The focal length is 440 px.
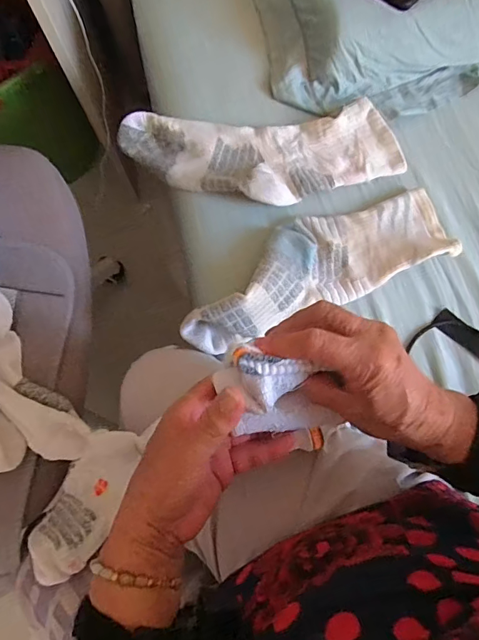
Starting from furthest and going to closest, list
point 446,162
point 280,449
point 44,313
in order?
point 446,162 > point 44,313 > point 280,449

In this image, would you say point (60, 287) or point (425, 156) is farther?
point (425, 156)

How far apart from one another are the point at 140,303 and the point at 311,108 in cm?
60.7

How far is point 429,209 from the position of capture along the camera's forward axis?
0.547 m

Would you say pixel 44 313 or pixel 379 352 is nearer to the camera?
pixel 379 352

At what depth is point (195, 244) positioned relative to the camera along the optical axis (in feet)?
1.773

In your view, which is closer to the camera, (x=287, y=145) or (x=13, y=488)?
(x=13, y=488)

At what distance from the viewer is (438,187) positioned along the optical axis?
575mm

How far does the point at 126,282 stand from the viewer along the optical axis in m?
1.022

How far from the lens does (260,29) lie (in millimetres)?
635

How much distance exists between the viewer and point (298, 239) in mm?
516

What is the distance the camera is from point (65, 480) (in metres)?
0.474

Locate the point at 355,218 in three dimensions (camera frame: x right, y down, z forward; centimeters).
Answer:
(14.2, -12.5, 54.2)

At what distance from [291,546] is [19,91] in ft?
2.914

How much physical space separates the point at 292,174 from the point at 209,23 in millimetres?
285

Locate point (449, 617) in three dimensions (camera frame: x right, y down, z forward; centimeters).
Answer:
(11.2, 15.9, 23.6)

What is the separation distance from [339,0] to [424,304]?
393 millimetres

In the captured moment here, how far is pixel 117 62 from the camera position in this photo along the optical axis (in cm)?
93.7

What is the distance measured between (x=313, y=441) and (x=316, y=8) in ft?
1.713

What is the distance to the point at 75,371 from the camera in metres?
0.533

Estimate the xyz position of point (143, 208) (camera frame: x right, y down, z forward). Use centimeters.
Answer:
(-23.1, -26.8, 106.2)

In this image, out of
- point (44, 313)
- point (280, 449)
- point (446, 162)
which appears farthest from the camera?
point (446, 162)

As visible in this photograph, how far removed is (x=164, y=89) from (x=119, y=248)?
18.19 inches
